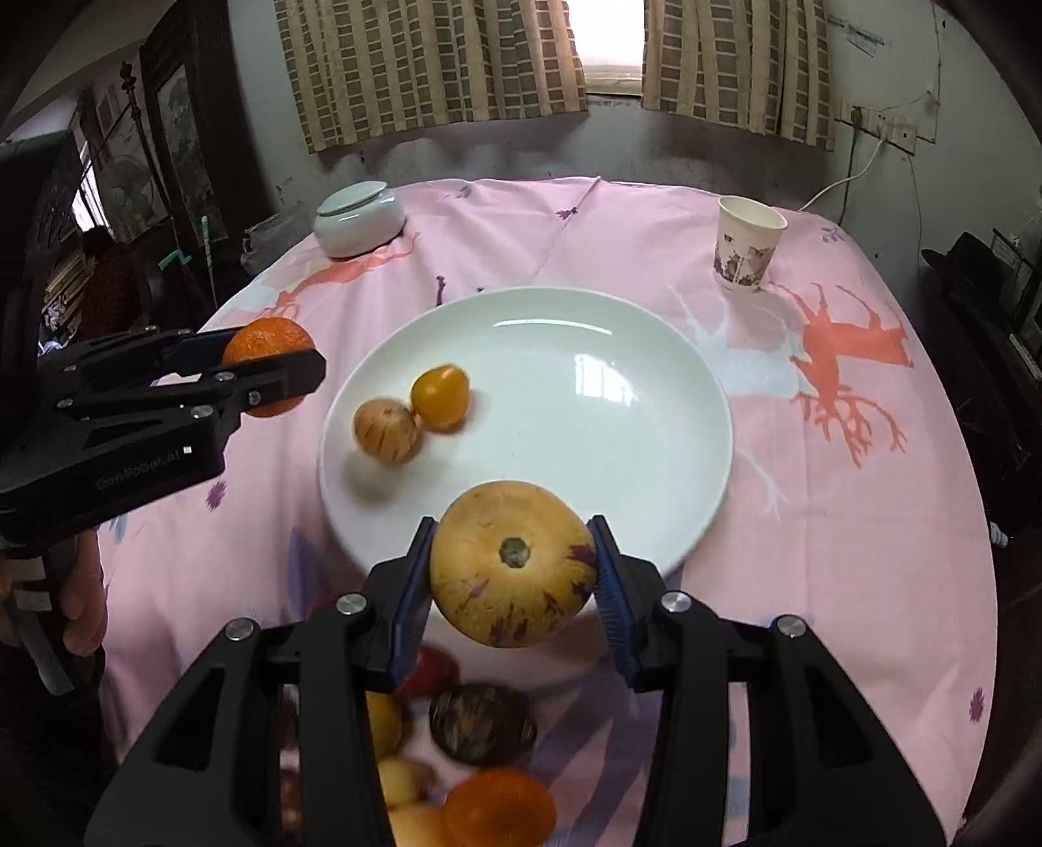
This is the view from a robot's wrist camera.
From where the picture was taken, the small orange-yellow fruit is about 10 inches away.
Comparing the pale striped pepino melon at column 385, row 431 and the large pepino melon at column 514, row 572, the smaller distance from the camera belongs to the large pepino melon.
